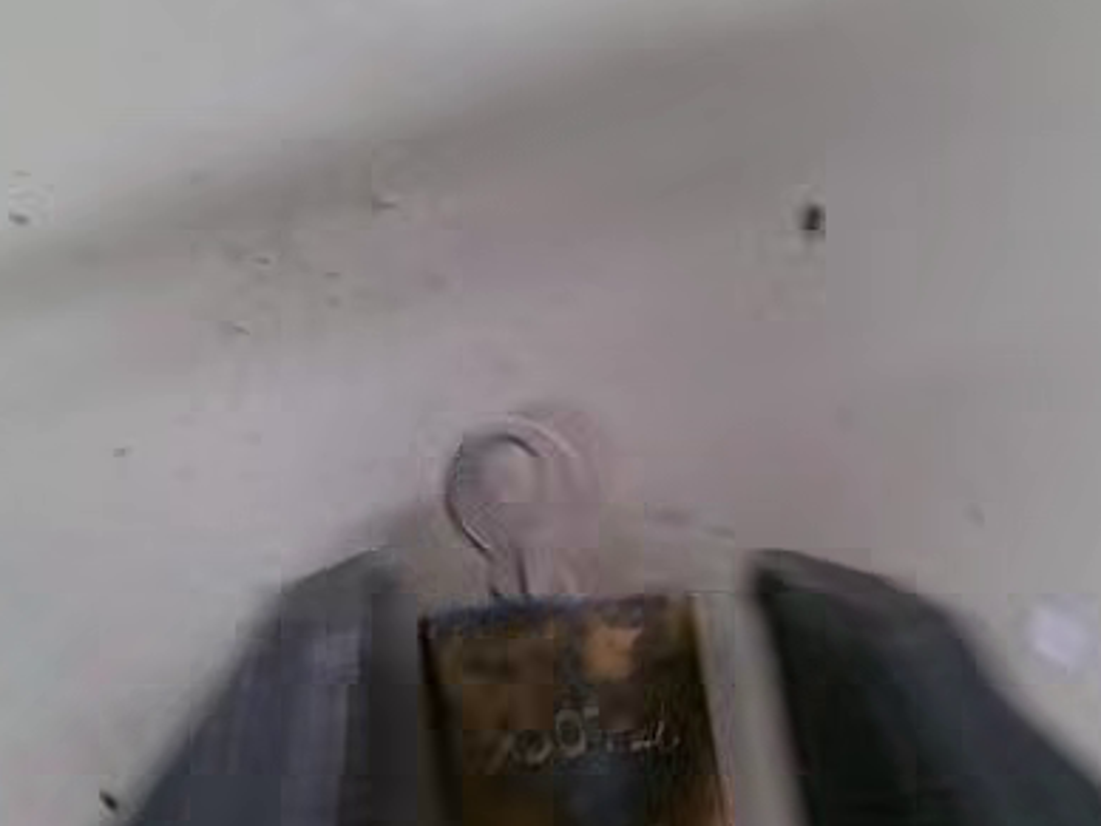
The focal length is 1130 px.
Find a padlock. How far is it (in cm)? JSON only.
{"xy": [566, 696], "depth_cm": 9.7}
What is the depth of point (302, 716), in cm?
8.0
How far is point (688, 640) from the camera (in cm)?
10.1
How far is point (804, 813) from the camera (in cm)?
8.9
